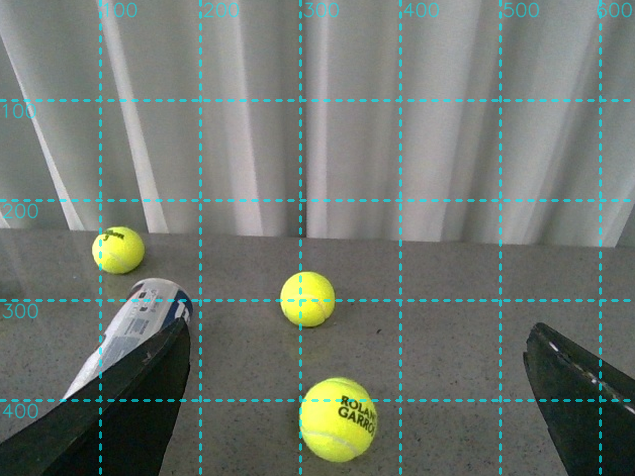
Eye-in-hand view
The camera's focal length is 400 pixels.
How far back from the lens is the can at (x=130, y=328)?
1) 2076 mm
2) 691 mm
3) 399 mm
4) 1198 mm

3) 399 mm

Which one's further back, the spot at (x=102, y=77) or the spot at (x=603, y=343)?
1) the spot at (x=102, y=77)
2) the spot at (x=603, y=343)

1) the spot at (x=102, y=77)

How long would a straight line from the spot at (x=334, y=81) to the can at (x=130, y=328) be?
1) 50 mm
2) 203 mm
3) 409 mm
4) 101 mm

3) 409 mm

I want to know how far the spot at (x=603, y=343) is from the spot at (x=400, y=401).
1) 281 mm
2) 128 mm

1) 281 mm

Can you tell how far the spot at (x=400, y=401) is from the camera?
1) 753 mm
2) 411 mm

2) 411 mm

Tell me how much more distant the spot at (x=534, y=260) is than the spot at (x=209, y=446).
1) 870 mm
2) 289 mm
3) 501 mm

2) 289 mm

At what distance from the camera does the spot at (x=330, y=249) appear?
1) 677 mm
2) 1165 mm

1) 677 mm

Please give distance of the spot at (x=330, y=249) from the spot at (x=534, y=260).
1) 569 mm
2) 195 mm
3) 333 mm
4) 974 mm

3) 333 mm

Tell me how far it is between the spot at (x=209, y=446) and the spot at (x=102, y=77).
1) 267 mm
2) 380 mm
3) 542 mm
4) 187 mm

3) 542 mm

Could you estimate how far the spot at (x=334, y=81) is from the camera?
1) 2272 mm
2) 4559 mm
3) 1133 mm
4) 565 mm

4) 565 mm

